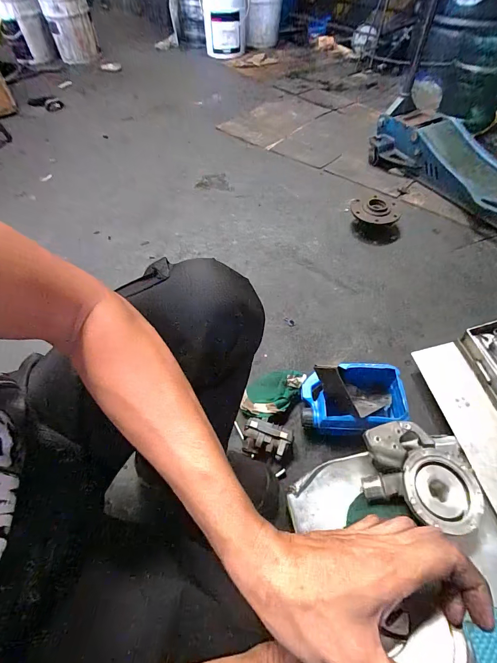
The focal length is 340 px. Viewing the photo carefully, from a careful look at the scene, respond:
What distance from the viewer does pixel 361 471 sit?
646 mm

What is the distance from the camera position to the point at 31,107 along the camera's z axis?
5.379ft

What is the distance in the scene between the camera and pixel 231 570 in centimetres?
22.1

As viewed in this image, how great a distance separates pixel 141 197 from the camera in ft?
4.287

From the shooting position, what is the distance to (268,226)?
119.2 centimetres

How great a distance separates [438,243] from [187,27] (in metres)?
2.028

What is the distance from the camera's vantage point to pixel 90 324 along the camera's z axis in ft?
0.896

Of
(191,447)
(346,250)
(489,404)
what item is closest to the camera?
(191,447)

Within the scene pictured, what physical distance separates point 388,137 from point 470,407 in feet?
3.776

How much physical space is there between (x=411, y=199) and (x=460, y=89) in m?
0.809

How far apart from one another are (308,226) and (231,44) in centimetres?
160.4

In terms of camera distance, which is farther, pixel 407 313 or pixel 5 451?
pixel 407 313

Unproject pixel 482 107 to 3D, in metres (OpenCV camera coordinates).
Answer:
(1.140, -1.090, 1.632)

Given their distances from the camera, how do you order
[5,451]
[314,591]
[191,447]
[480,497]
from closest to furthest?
1. [314,591]
2. [191,447]
3. [5,451]
4. [480,497]

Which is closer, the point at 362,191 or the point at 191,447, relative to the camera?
the point at 191,447

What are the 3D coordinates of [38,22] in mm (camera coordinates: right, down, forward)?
(-1112, -1636, 1773)

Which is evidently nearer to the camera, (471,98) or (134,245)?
(134,245)

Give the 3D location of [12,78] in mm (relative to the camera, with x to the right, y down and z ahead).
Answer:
(-1315, -1412, 1868)

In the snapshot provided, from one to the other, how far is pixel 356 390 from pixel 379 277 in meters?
0.441

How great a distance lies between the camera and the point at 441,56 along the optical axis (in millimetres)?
1756

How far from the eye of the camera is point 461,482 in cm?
59.8

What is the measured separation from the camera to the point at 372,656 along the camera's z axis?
0.190 m

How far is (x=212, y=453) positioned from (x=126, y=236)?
106.4 centimetres
